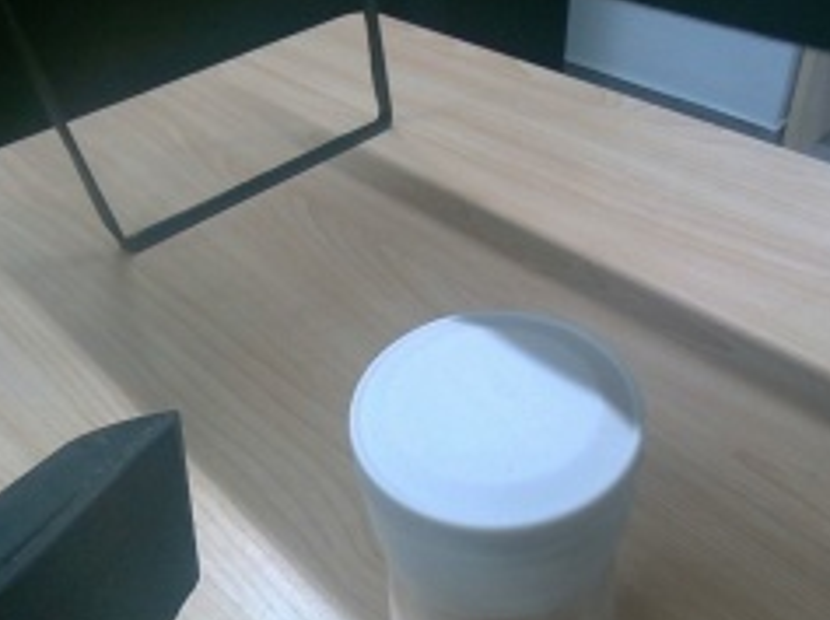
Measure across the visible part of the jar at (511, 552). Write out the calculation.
Real size ≈ 6.6 cm
Endpoints: (377, 532), (612, 568)
Size in the image = √((612 − 377)² + (568 − 532)²) = 238 px
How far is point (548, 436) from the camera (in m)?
0.194
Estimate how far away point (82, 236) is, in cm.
57.9
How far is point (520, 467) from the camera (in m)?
0.187
